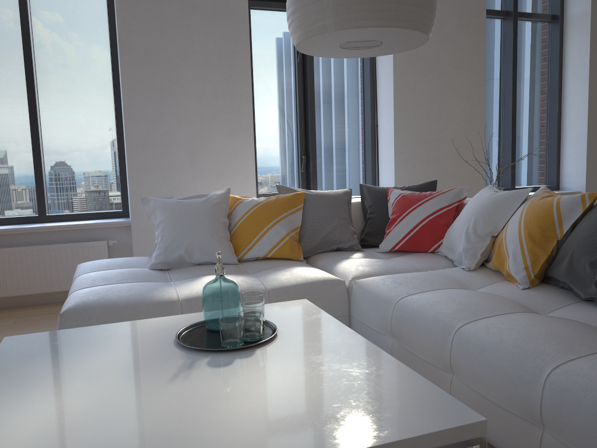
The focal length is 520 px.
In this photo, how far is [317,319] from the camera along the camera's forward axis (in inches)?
71.9

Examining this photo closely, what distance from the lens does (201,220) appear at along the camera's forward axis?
297 centimetres

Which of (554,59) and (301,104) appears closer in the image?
(301,104)

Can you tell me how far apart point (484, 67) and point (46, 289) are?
4.27 meters

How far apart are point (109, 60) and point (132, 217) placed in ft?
4.42

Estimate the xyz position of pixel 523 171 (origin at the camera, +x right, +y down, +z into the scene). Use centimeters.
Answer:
(251, -59, 576)

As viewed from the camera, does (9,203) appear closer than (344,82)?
Yes

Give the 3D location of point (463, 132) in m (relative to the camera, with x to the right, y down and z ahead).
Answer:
(1.56, -0.86, 4.90)

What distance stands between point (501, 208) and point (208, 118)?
2.41 m

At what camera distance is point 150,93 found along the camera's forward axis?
3.92 metres

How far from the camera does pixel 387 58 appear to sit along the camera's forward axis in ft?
15.3

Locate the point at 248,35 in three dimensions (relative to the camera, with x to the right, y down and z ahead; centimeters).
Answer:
(-40, -151, 413)

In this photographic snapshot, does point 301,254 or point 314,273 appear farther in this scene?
point 301,254

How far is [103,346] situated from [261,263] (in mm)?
1408

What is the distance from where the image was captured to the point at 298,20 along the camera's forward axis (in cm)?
195

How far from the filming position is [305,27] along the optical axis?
6.32 ft

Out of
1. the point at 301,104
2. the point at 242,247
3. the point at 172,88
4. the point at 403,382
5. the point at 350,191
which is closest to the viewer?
the point at 403,382

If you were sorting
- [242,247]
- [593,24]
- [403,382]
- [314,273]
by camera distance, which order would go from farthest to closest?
1. [593,24]
2. [242,247]
3. [314,273]
4. [403,382]

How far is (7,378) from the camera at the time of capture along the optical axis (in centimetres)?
139

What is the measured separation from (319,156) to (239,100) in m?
1.08

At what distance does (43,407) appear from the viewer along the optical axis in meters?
1.21

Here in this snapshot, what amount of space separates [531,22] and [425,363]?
4974 mm

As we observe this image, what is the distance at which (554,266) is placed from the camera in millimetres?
2175
